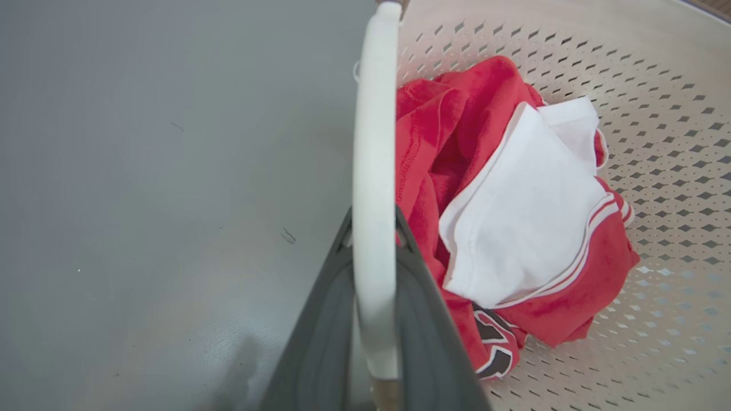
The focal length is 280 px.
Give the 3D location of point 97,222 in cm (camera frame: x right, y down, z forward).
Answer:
(-30.4, 3.2, 30.1)

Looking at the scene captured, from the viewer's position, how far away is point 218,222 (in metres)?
0.334

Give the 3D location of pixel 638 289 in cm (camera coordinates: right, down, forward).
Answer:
(22.5, 7.8, 21.3)

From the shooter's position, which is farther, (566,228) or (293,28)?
(293,28)

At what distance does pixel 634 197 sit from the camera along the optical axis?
0.227 metres

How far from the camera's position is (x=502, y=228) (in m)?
0.166

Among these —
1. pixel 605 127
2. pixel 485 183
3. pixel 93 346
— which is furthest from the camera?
pixel 93 346

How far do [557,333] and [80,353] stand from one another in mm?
455

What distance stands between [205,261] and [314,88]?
258 millimetres

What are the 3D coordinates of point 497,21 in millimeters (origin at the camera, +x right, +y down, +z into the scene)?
(85, -111, 173)

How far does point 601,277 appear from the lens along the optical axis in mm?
189

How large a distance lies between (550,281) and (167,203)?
38.6 centimetres

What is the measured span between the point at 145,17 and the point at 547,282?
503 mm

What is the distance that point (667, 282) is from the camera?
8.10 inches

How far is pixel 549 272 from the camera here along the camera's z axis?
0.173 m

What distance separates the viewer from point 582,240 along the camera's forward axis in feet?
0.590

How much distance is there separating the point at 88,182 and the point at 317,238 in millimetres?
271

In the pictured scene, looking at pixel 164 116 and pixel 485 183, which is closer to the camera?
pixel 485 183

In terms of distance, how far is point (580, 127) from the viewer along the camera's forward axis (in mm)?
209

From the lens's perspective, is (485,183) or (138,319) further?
(138,319)

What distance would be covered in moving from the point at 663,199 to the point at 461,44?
8.38 inches

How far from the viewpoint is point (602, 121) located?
23.3 cm

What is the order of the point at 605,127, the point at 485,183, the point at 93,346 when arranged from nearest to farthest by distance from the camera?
the point at 485,183, the point at 605,127, the point at 93,346
